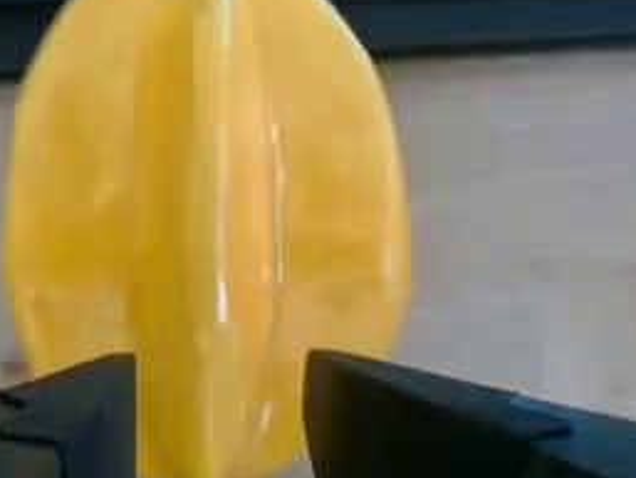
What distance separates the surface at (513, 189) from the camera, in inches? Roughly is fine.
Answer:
Around 8 in.
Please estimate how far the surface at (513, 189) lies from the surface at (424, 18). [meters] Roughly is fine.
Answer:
0.04 m or so.
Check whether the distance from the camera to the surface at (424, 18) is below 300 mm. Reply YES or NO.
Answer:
YES
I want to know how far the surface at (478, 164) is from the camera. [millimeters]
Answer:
Roughly 198 mm from the viewpoint.
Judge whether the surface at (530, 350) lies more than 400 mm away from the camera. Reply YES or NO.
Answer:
NO
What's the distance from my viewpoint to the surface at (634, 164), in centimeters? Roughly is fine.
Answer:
20 cm.
